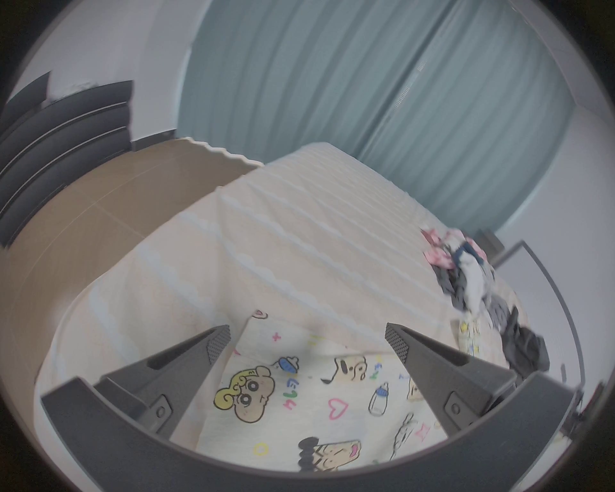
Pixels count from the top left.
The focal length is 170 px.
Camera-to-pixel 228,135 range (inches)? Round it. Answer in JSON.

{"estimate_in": 46}

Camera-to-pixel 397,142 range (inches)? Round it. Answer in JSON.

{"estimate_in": 39}

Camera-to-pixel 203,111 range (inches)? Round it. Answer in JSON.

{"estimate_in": 41}

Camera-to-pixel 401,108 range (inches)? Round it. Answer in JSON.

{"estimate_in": 32}

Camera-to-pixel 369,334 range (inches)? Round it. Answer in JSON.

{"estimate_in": 7}

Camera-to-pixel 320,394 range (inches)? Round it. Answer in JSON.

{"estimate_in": 5}

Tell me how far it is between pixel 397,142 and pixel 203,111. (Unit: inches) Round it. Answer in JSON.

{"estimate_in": 62}

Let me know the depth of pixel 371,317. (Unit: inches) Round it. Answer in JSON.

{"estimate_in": 8}

